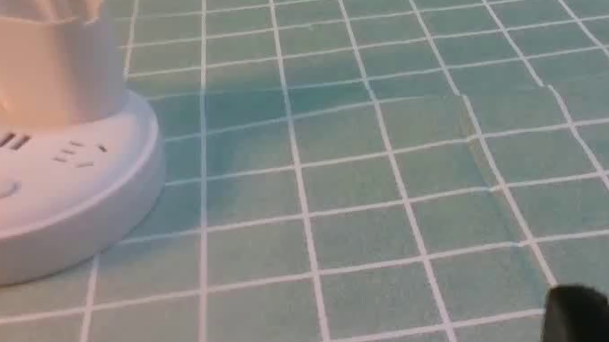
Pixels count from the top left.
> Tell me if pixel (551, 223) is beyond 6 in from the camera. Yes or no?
yes
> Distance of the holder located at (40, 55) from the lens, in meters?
~0.384 m
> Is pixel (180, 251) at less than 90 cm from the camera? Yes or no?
yes
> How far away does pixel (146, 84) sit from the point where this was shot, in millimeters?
~491 mm
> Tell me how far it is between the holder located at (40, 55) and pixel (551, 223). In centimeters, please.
~24.8 cm
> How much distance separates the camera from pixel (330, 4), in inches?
~22.0 in
